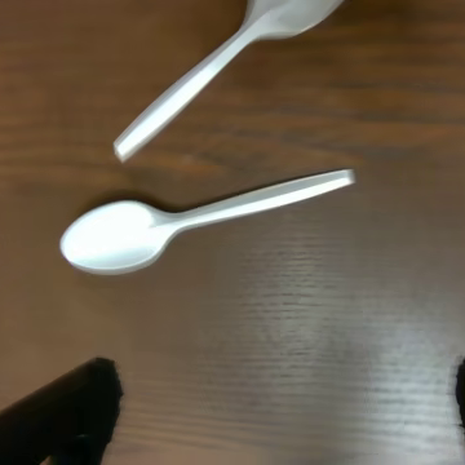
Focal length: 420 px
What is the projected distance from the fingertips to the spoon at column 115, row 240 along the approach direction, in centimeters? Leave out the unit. 14.6
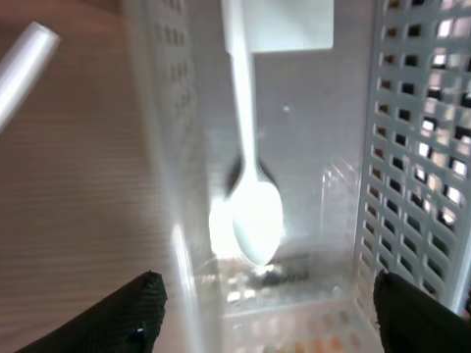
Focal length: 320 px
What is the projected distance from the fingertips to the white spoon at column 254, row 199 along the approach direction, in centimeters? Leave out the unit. 11.0
